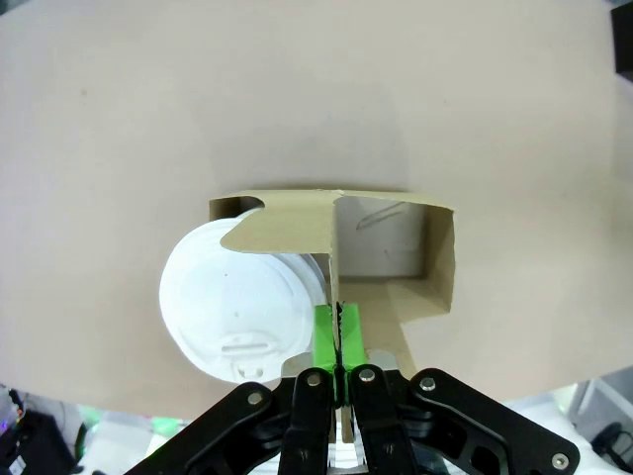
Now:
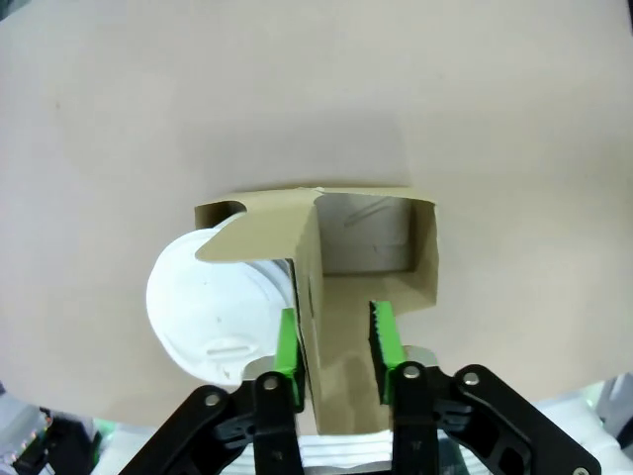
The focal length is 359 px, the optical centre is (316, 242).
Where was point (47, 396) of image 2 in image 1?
[41, 383]
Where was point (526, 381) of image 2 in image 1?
[506, 380]
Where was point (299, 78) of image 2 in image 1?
[323, 93]
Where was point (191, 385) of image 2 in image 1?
[195, 374]
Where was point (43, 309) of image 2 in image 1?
[46, 294]
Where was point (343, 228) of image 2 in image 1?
[352, 231]
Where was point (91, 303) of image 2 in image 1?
[100, 290]
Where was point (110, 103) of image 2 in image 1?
[138, 97]
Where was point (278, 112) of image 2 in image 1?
[302, 122]
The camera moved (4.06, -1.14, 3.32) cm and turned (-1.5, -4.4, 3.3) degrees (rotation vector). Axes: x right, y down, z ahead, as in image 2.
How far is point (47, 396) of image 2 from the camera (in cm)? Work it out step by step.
In image 1: (41, 383)
Lens distortion: too large to triangulate
Depth by eye ≈ 42.1 cm
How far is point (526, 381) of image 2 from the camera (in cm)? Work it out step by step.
In image 1: (506, 380)
Lens distortion: too large to triangulate
Depth by eye ≈ 37.9 cm
